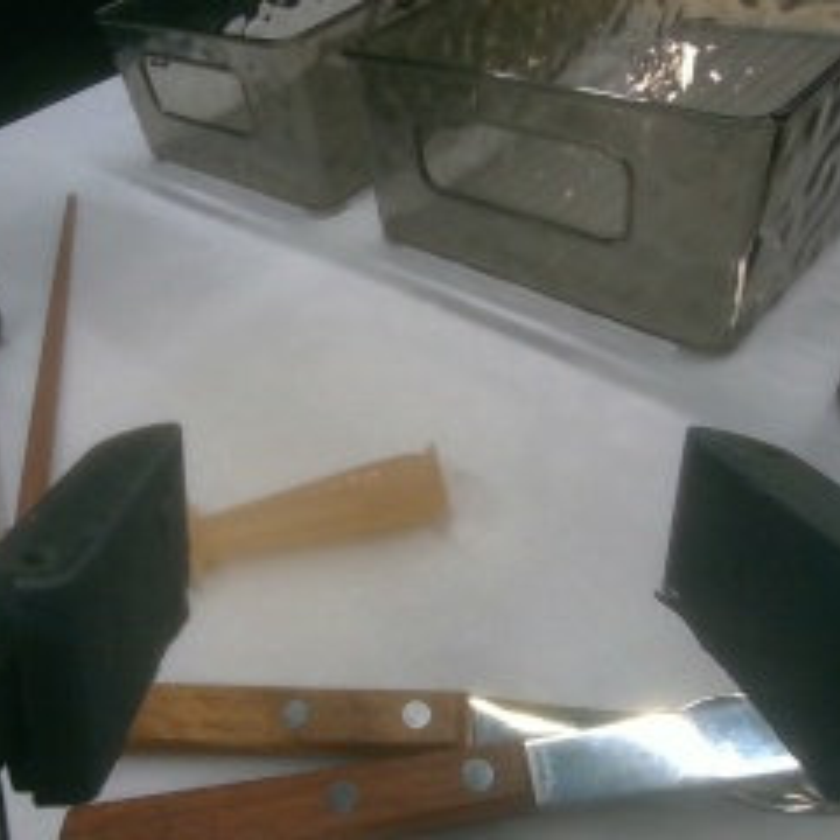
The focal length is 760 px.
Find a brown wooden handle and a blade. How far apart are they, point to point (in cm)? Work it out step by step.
Brown wooden handle: at (197, 719), depth ≈ 16.8 cm
Blade: at (708, 743), depth ≈ 14.2 cm
Difference across the image ≈ 10.1 cm
Depth difference = 16.8 − 14.2 = 2.6 cm
Total distance = √(difference across the image² + depth difference²) = √(10.1² + 2.6²) = 10.4 cm
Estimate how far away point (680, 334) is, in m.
0.236
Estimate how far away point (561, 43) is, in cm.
35.8
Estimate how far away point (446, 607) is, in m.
0.190
